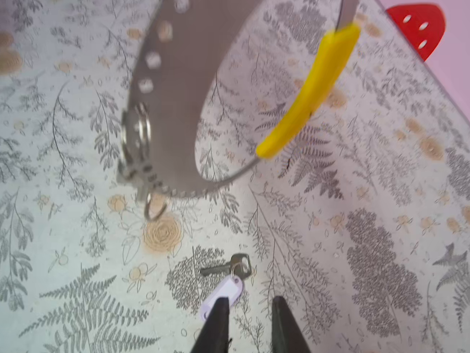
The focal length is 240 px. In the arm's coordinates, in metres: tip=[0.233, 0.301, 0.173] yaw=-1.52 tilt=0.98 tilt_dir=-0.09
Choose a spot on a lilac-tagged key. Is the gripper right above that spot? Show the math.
Lilac-tagged key: pixel (228, 289)
Going straight down, the gripper lands at: (211, 314)
Error right in the image ≈ 0.014 m
Error up in the image ≈ 0.021 m
Image right, in the arm's axes = (cos(yaw), sin(yaw)) = (cos(-1.52), sin(-1.52)) = (0.051, -0.999)
Image up, in the arm's axes = (-sin(yaw), cos(yaw)) = (0.999, 0.051)
Move = error right · image right + error up · image up = 0.014 · (0.051, -0.999) + 0.021 · (0.999, 0.051) = (0.022, -0.013) m
Target = tip + move = (0.233, 0.301) + (0.022, -0.013) = (0.255, 0.288) m
Length of the move = √(0.022² + (-0.013)²) = 0.026 m
Lined up (within 0.02 m)? 0.026 ≥ 0.02, so no
